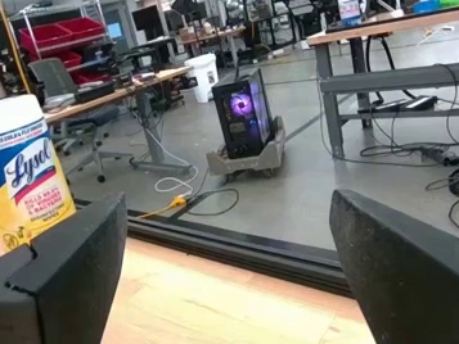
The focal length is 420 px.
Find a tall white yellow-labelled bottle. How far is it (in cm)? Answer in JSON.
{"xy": [3, 131], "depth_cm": 50.3}
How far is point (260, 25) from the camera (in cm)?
487.7
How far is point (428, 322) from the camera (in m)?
0.070
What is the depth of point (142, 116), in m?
3.033
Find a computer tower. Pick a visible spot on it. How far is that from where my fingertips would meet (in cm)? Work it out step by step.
Where the fingertips would meet: at (228, 207), depth: about 10.9 cm
Computer tower: at (241, 100), depth: about 250.9 cm
Forward = object depth - fingertip depth = 250.9 - 10.9 = 240.0 cm
Right of the fingertips: about 30.8 cm
Down from the fingertips: about -23.1 cm
Distance = sqrt(forward^2 + right^2 + down^2) = sqrt(240.0^2 + 30.8^2 + (-23.1)^2) = 243.1 cm
